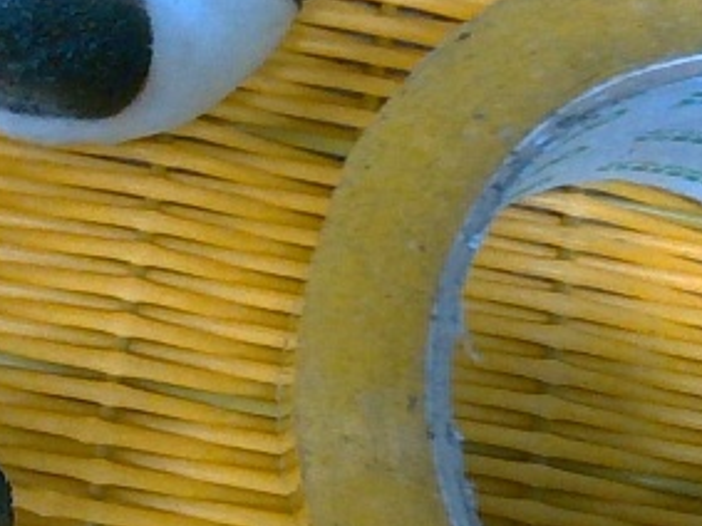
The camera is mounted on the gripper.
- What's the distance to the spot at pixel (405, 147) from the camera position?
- about 112 mm
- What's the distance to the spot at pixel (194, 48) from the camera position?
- about 136 mm
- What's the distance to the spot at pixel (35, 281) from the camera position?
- about 152 mm
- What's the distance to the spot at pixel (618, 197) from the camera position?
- about 165 mm
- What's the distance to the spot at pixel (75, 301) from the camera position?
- about 153 mm
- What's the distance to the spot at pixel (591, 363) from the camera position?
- about 160 mm
